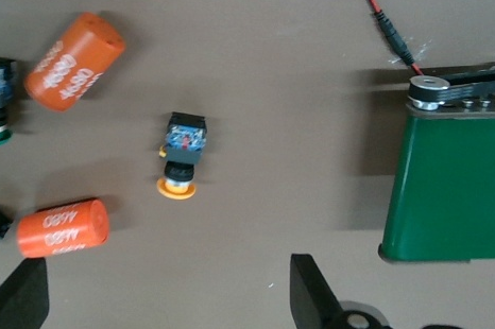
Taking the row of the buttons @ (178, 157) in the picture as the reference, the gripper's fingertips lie below it.
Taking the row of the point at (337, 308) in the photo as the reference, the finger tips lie above it.
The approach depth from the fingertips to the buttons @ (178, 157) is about 9 in.
